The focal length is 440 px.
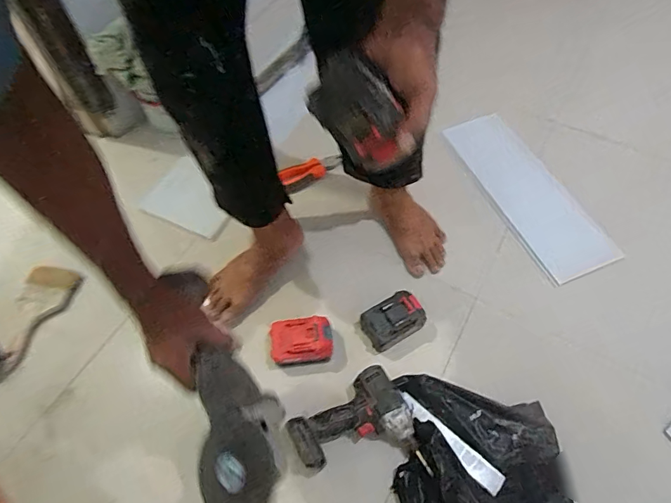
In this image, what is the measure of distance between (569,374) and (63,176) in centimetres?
89.7

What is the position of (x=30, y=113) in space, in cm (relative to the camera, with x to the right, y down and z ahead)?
(-29.9, -13.5, 42.6)

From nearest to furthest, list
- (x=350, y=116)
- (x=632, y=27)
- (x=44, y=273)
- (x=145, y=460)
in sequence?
1. (x=350, y=116)
2. (x=145, y=460)
3. (x=44, y=273)
4. (x=632, y=27)

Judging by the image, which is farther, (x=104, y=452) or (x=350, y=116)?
(x=104, y=452)

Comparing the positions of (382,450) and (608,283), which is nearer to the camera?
(382,450)

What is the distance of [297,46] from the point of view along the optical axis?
1276 mm

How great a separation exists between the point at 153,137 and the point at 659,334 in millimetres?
1219

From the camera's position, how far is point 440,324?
0.873 metres

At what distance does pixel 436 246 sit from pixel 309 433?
18.15 inches

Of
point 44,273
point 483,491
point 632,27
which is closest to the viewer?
point 483,491

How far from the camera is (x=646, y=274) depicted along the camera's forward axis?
0.937 m

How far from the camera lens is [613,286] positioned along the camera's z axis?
2.985 feet

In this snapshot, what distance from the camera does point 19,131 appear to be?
419mm

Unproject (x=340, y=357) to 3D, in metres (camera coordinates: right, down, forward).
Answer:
(0.009, 0.206, 0.843)

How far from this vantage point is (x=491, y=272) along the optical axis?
38.17 inches

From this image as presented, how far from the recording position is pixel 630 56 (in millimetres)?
1539

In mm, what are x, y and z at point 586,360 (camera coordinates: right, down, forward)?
(491, 214, 850)

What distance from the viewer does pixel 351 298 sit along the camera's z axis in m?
0.914

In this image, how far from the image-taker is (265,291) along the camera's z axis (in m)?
0.895

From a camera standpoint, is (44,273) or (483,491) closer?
(483,491)

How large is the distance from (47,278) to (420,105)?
84.3 cm

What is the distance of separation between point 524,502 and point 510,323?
13.80 inches

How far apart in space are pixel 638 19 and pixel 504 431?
168.5 centimetres
